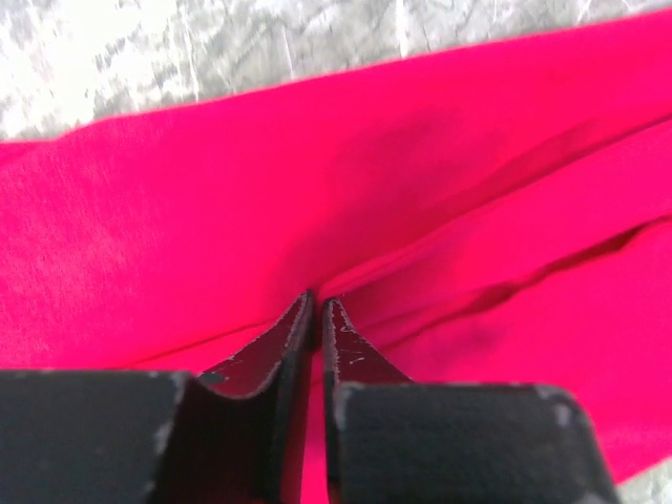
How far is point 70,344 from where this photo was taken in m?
0.137

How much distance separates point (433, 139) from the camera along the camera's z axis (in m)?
0.150

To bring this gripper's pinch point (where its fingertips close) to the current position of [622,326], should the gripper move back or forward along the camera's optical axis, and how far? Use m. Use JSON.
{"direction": "forward", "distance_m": 0.024}

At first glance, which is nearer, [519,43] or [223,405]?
[223,405]

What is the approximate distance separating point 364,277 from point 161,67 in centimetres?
10.0

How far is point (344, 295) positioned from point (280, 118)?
0.220ft

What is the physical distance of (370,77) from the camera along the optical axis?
14.2 cm

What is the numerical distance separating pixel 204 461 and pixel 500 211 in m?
0.148

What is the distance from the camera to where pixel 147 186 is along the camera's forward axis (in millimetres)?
134

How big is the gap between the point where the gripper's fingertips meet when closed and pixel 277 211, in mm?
36

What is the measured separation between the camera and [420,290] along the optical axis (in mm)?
157

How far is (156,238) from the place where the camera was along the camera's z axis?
0.452ft

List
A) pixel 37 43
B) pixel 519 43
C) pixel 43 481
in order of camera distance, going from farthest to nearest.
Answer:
pixel 519 43 > pixel 37 43 > pixel 43 481

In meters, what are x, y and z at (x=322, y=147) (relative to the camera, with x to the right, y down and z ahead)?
(-0.004, -0.037, 0.144)

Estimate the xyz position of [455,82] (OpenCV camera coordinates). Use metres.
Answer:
(0.043, -0.062, 0.147)

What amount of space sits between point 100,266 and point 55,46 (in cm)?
7.0

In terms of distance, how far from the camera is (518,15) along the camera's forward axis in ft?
0.505

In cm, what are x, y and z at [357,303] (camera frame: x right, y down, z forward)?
(0.9, 1.9, 15.5)

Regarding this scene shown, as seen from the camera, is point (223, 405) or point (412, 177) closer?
point (223, 405)

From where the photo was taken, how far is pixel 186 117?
13.3cm

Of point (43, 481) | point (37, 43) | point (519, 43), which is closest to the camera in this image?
point (43, 481)

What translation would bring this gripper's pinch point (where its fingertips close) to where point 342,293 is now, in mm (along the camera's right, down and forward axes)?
(9, -3, 4)

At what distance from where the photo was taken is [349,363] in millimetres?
85

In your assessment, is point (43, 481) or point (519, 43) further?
point (519, 43)

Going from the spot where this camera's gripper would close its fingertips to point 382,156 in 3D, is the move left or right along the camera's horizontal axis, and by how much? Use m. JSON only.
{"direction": "right", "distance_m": 0.023}

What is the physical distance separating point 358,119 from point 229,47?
0.049 meters
